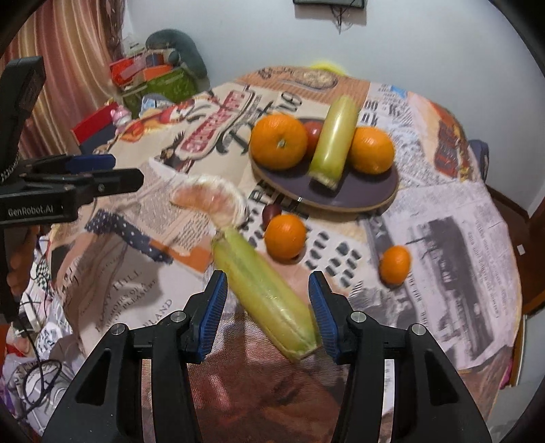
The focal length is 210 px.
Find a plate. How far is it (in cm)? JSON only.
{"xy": [360, 193], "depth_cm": 21.7}
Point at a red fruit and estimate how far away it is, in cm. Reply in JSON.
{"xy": [313, 128], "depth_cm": 23.1}
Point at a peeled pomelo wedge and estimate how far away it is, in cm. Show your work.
Position in the image: (211, 194)
Edge pixels: (205, 212), (224, 178)
Span in pixels = √((224 - 205)² + (212 - 178)²) = 39 px
Physical span ≈ 4.1 cm
Distance = focal length · physical span / span in pixels = 210 · 4.1 / 39 = 22.1 cm
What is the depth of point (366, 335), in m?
0.064
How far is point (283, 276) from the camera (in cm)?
17.2
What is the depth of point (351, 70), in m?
0.930
